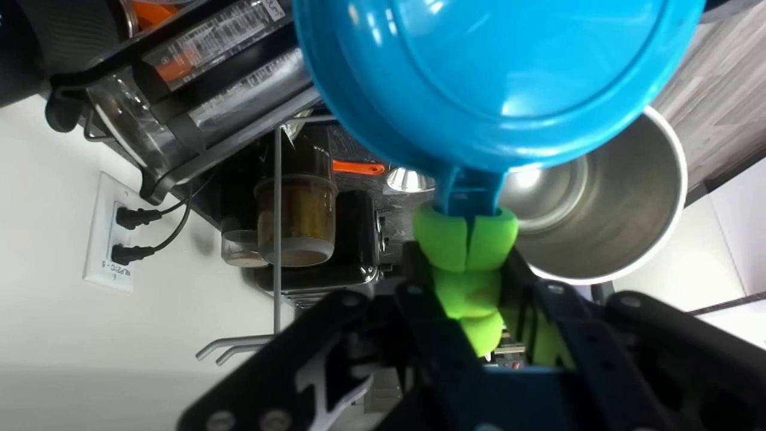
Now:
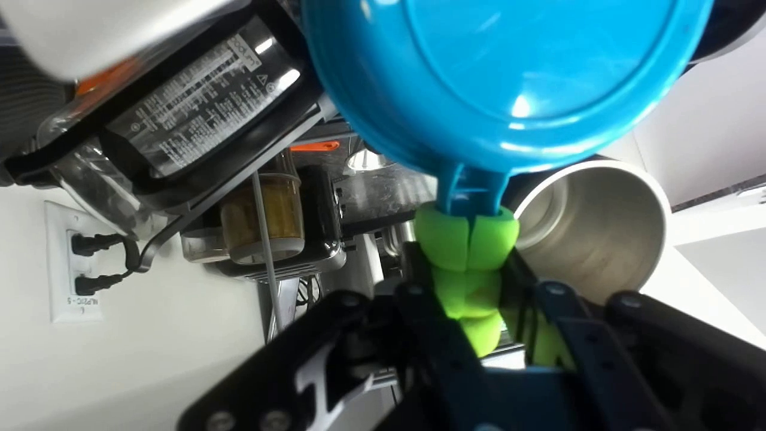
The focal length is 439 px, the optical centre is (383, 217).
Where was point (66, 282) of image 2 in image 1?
[104, 247]
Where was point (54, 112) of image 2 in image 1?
[103, 52]
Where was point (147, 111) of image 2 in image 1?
[178, 47]
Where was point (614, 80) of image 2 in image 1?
moved
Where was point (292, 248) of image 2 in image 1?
[321, 251]
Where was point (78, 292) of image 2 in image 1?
[113, 258]
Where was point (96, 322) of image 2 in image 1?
[125, 293]
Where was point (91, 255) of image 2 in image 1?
[132, 228]
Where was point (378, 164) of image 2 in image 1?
[418, 187]
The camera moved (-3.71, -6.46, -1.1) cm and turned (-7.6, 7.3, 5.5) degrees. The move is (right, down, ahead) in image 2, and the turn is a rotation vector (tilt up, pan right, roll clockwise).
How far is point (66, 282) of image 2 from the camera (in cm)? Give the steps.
Same point in image 1: (104, 247)
Lens distortion: small
Corrected for the turn = (104, 247) rotated by (7.6, -7.3, -5.5) degrees = (22, 221)
Parallax in y = 221 − 282 = -61 px
Pixels from centre = 221 − 217 = 4 px
Depth = (focal length × move down − pixels from centre × move ahead) ÷ parallax = (439 × (-6.46) − 4 × (-1.1)) ÷ (-61) = (-2835.94 − (-4.4)) ÷ (-61) = -2831.54 ÷ (-61) = 46.4 cm
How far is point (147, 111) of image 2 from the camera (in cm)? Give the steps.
Same point in image 1: (178, 47)
Lens distortion: small
Corrected for the turn = (178, 47) rotated by (7.6, -7.3, -5.5) degrees = (68, -14)
Parallax in y = -14 − 111 = -125 px
Pixels from centre = -14 − 217 = -231 px
Depth = (focal length × move down − pixels from centre × move ahead) ÷ parallax = (439 × (-6.46) − (-231) × (-1.1)) ÷ (-125) = (-2835.94 − 254.1) ÷ (-125) = -3090.04 ÷ (-125) = 24.7 cm
